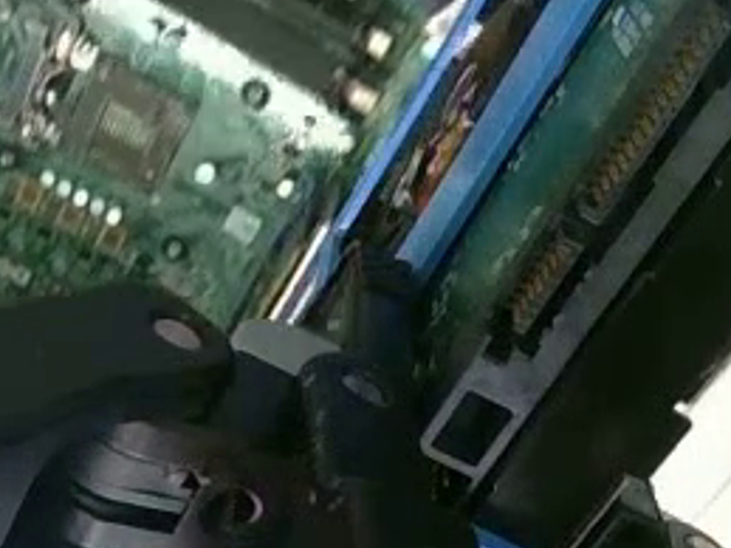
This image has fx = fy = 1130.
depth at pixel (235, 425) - 115 millimetres
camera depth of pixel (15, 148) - 460 millimetres
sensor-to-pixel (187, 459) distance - 110 millimetres
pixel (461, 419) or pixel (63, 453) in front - Pixel (63, 453)
